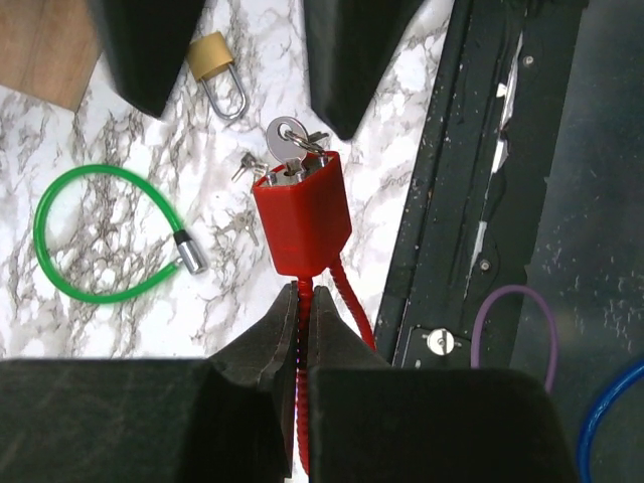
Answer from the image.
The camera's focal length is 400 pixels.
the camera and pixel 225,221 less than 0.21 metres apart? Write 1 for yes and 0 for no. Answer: 0
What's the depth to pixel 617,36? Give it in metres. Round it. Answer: approximately 0.44 metres
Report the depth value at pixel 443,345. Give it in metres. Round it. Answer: approximately 0.45 metres
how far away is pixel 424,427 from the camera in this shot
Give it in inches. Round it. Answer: approximately 1 inch
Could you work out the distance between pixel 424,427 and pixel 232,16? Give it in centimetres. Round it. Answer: approximately 59 centimetres
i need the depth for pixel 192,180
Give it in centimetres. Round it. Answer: approximately 51 centimetres
